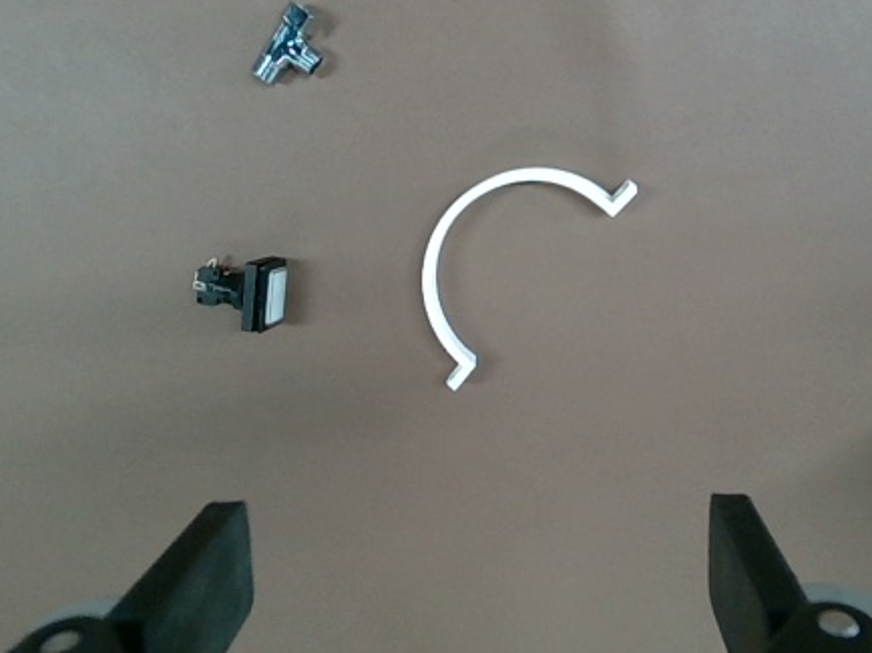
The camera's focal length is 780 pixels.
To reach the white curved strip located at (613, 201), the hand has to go right.
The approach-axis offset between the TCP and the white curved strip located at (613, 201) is 398 mm.
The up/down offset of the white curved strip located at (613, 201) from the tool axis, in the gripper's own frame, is 40 mm up.
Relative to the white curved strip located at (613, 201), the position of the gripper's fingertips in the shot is lower.
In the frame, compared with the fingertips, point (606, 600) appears lower.
